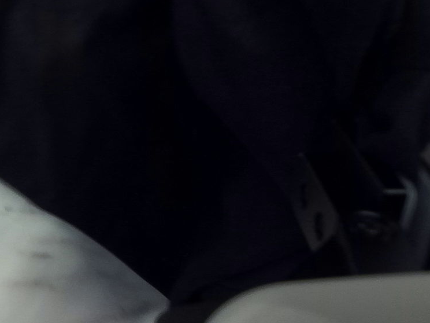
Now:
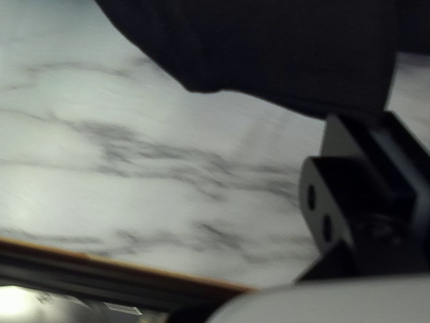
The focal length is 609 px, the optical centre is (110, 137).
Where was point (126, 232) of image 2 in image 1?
out of view
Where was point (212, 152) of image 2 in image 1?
out of view
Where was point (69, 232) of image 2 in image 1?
out of view
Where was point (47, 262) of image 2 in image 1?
out of view
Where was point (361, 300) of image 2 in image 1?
on the gripper
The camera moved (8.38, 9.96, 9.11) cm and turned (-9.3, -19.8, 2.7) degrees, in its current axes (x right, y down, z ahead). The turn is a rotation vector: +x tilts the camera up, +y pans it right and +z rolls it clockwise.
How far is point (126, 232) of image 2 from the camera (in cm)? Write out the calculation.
Match in image 1: out of view, so can't triangulate
Estimated depth ≈ 38.7 cm
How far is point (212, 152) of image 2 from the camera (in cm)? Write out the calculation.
Match in image 1: out of view, so can't triangulate
Estimated depth ≈ 34.8 cm
